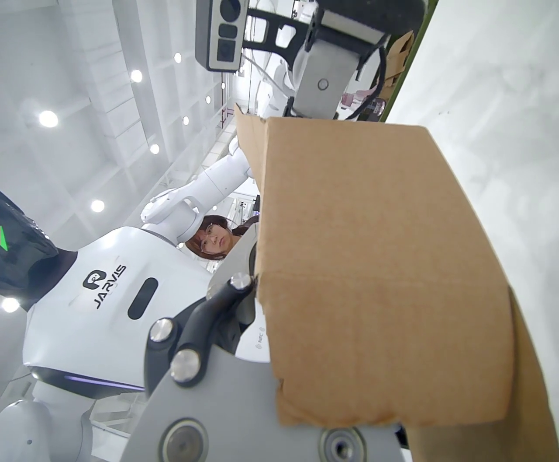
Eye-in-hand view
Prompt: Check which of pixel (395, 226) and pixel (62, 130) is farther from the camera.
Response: pixel (62, 130)

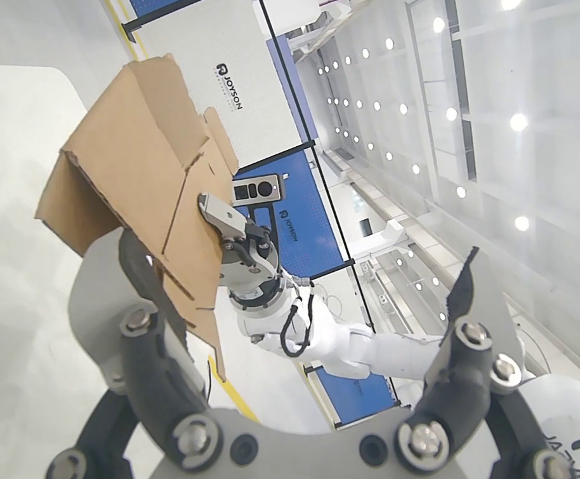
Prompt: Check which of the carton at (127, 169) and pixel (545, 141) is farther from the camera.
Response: pixel (545, 141)

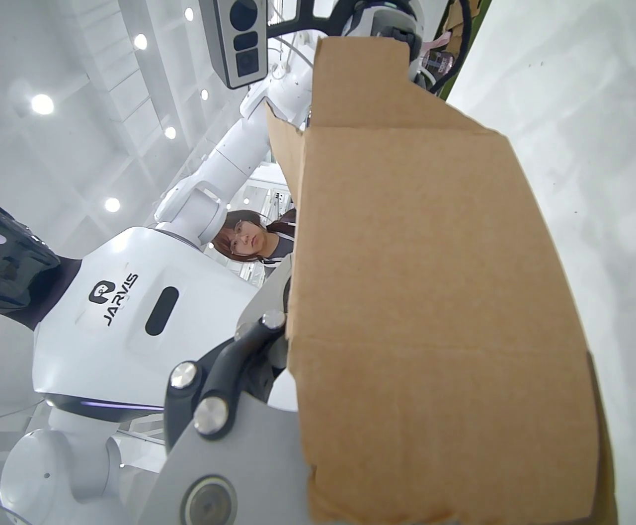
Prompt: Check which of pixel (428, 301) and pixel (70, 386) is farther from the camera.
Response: pixel (70, 386)

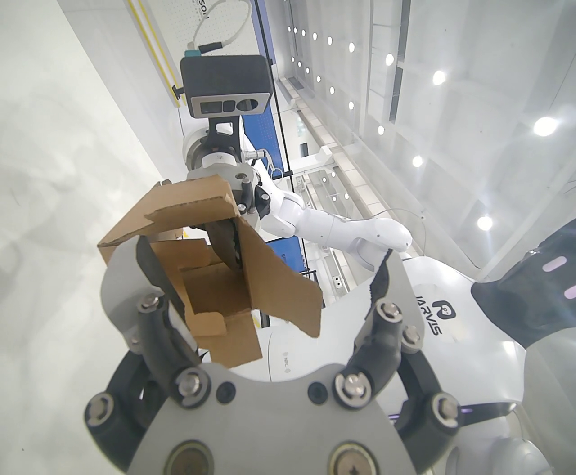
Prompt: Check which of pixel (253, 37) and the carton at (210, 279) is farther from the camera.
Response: pixel (253, 37)

